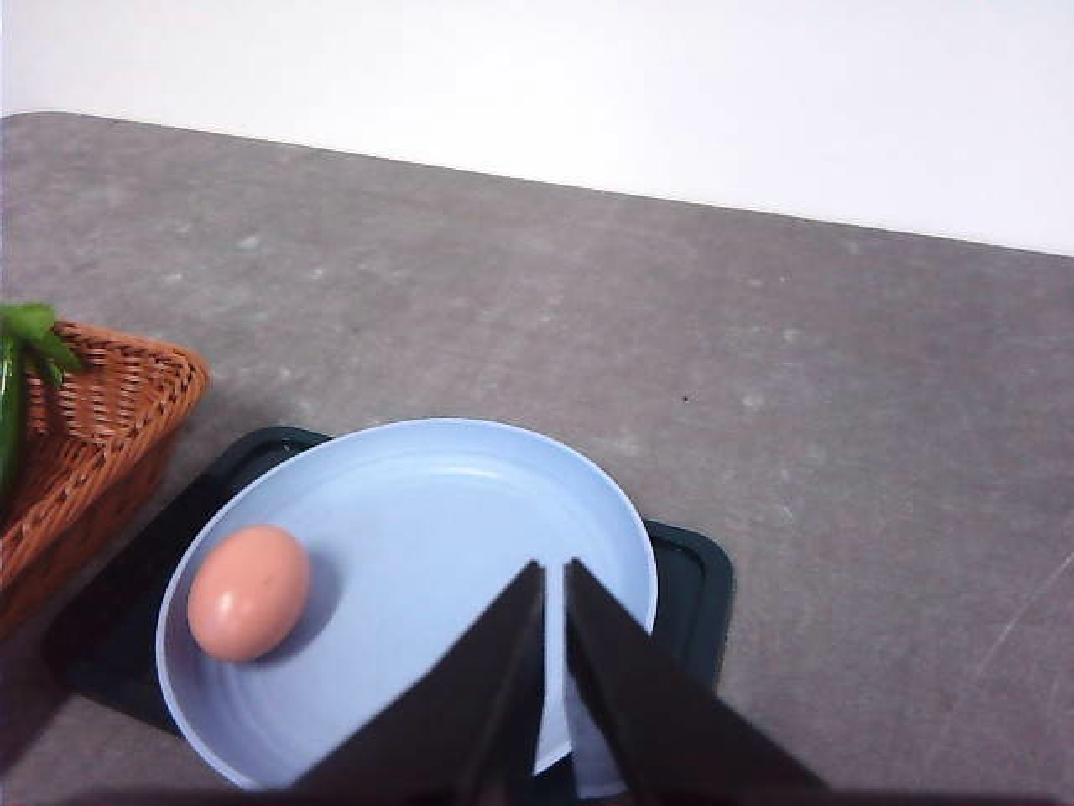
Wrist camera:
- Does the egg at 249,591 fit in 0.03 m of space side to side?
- no
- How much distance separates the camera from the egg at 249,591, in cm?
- approximately 28.9 cm
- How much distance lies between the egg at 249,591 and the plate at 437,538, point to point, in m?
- approximately 0.093 m
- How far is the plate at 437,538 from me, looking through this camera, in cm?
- approximately 35.9 cm
